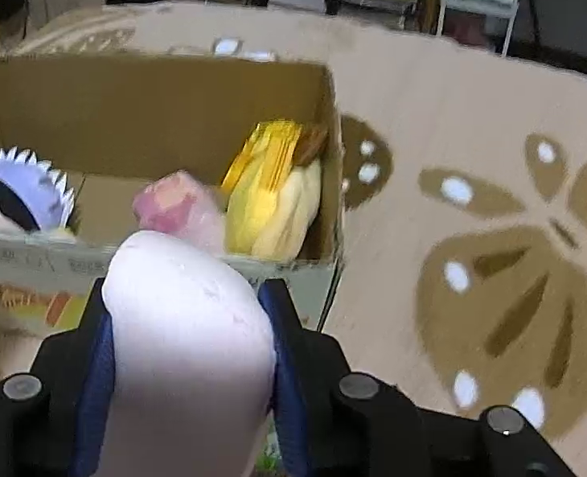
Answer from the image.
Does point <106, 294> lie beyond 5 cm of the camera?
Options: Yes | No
Yes
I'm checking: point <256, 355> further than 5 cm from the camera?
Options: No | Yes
Yes
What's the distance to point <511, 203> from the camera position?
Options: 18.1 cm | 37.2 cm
37.2 cm
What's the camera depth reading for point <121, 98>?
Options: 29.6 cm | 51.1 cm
29.6 cm
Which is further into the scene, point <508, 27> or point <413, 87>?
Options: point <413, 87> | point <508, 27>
point <508, 27>
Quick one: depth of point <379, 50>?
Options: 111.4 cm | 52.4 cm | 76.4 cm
52.4 cm
